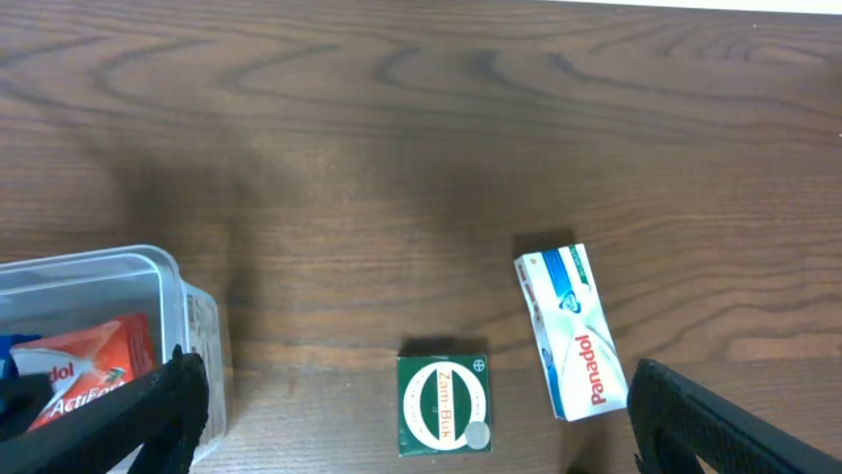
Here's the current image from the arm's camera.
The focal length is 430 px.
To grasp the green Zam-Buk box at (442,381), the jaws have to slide right.
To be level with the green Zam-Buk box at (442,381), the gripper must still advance 15.1 cm.
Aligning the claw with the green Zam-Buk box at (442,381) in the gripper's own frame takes 1.6 cm right and 14.0 cm down.
